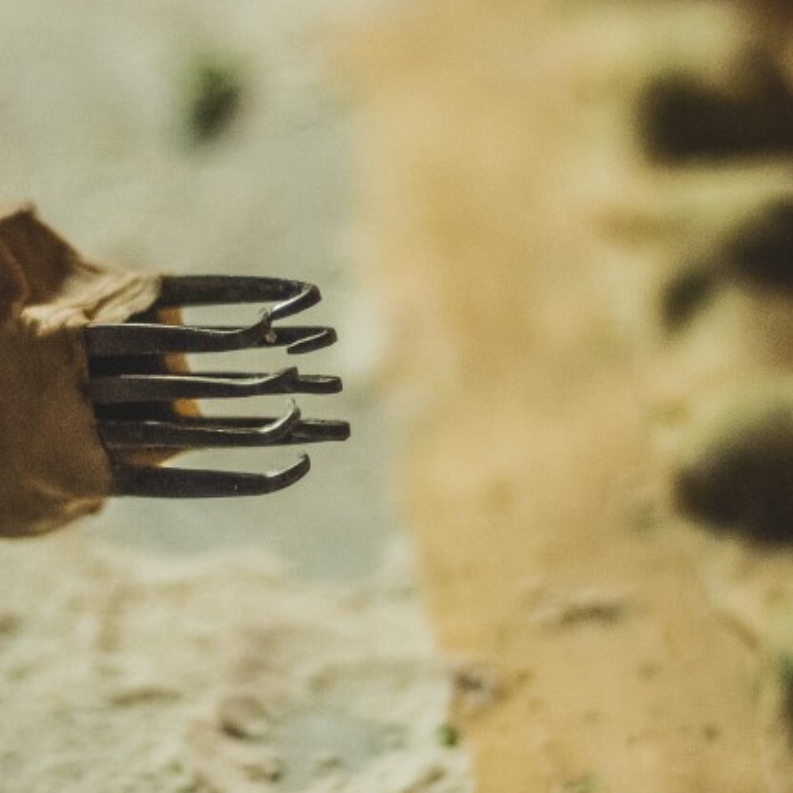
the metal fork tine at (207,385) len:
39 mm
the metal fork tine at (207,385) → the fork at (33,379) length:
28 mm
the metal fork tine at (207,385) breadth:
4 mm
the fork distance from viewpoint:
407 mm
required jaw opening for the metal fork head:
36 mm
